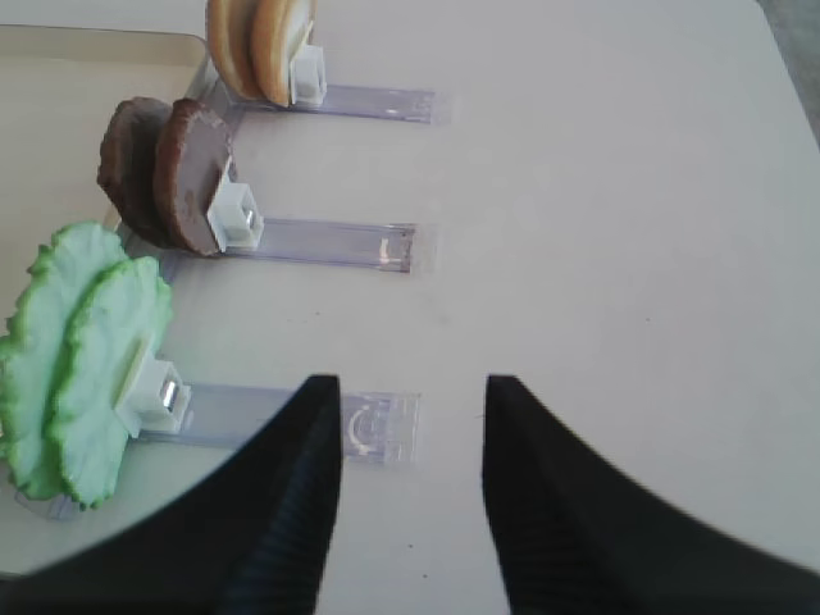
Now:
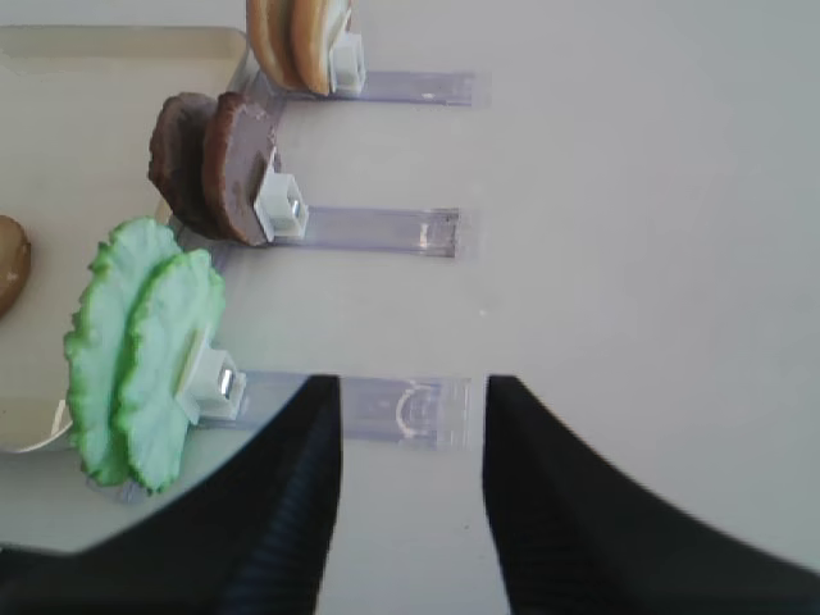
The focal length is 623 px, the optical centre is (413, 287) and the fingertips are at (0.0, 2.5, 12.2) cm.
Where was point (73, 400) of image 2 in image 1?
[4, 407]
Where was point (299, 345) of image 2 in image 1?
[248, 357]
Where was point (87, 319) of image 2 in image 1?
[23, 324]
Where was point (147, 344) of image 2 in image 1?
[87, 351]
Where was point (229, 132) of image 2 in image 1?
[183, 139]
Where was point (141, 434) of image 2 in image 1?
[76, 446]
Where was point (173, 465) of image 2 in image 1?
[110, 480]
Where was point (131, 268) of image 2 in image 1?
[73, 272]
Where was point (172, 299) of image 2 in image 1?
[115, 306]
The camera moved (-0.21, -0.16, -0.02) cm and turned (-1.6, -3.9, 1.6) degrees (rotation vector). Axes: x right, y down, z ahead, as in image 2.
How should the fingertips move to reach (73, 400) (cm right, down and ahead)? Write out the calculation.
Match in image 1: (4, 407)
Lens distortion: small
Without the rotation = (4, 407) rotated by (1.6, 3.9, -1.6) degrees = (67, 395)
Shift in x = 67 - 73 = -6 px, too small to triangulate
Depth by eye ~ 23.3 cm
Right of the camera = (x - centre x) * depth / focal length = (73 - 413) * 23.3 / 623 = -12.7 cm
Down from the camera = (y - centre y) * depth / focal length = (400 - 287) * 23.3 / 623 = 4.2 cm
From the fingertips = (right, down, depth) - fingertips = (-12.7, 4.2, 23.3) - (0.0, 2.5, 12.2) = (-12.7, 1.7, 11.1) cm
If I closed now, would that point be between the fingertips? no
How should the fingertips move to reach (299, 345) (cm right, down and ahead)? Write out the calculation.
Match in image 1: (248, 357)
Lens distortion: small
Without the rotation = (248, 357) rotated by (1.6, 3.9, -1.6) degrees = (295, 342)
Shift in x = 295 - 299 = -4 px, too small to triangulate
Depth by eye ~ 37.1 cm
Right of the camera = (x - centre x) * depth / focal length = (299 - 413) * 37.1 / 623 = -6.8 cm
Down from the camera = (y - centre y) * depth / focal length = (345 - 287) * 37.1 / 623 = 3.5 cm
From the fingertips = (right, down, depth) - fingertips = (-6.8, 3.5, 37.1) - (0.0, 2.5, 12.2) = (-6.8, 1.0, 24.9) cm
If I closed now, would that point be between the fingertips? no
